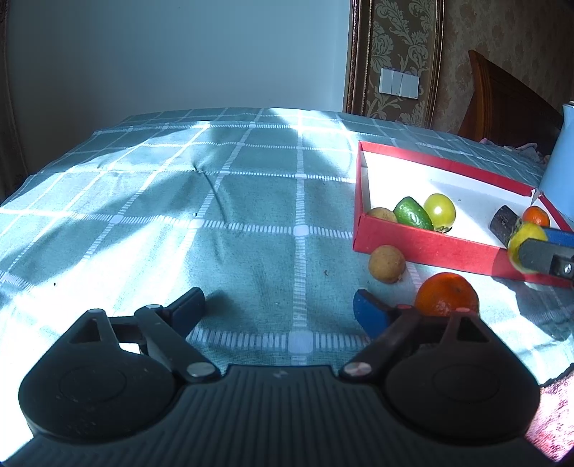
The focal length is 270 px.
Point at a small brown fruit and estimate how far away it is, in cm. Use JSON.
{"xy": [386, 263], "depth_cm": 16.7}
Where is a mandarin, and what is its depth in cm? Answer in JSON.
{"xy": [448, 294], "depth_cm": 12.9}
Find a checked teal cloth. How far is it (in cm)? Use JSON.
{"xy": [215, 222], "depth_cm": 22.8}
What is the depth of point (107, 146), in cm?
40.5
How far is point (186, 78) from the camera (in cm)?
71.0
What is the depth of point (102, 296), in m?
0.152
